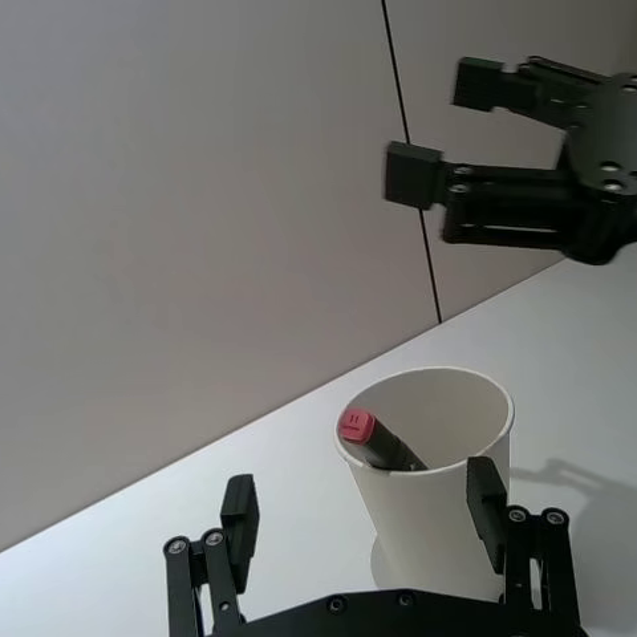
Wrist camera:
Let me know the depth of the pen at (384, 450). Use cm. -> Approximately 21.9 centimeters.
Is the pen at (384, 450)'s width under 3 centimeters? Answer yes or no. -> yes
